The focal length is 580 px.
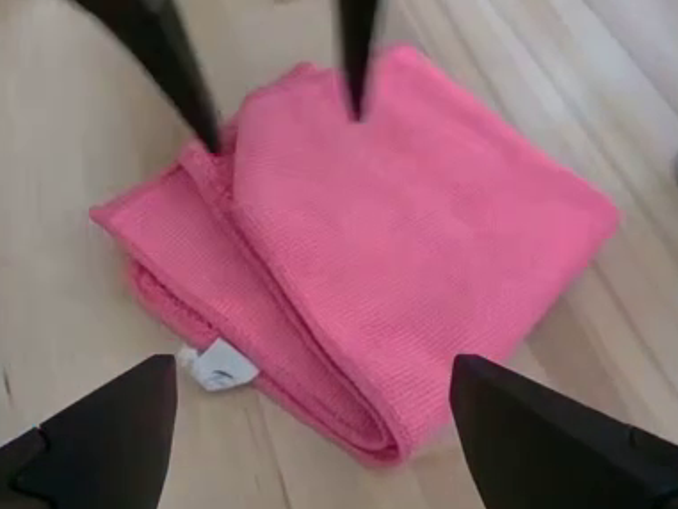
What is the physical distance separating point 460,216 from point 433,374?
0.075 metres

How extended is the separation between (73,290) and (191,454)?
0.080 metres

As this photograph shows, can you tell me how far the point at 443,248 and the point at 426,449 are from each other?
0.267ft

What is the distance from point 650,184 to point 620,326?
0.087 m

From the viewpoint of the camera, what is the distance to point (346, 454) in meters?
0.210

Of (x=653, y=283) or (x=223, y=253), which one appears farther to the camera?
(x=653, y=283)

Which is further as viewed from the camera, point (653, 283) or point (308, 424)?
point (653, 283)

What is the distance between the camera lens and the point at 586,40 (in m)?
0.354

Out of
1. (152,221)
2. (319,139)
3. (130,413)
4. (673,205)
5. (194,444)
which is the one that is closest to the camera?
(130,413)

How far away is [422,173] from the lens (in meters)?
0.264

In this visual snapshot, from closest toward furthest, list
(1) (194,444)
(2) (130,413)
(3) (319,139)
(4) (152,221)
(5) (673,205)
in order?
(2) (130,413) → (1) (194,444) → (4) (152,221) → (3) (319,139) → (5) (673,205)

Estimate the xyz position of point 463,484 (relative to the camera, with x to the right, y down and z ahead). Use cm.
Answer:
(4.5, 8.4, 21.3)

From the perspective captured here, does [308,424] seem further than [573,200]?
No

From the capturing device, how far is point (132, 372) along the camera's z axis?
9.1cm

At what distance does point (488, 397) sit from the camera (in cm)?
9.6

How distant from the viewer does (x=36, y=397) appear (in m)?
0.197

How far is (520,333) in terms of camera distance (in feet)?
0.770

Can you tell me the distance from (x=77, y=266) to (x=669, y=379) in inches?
9.79

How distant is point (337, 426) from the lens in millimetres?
210

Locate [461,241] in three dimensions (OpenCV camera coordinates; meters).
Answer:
(0.051, -0.005, 0.250)

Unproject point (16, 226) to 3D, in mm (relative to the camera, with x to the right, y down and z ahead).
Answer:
(-134, -12, 228)

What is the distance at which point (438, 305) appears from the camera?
232 millimetres

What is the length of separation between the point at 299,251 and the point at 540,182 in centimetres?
11.9
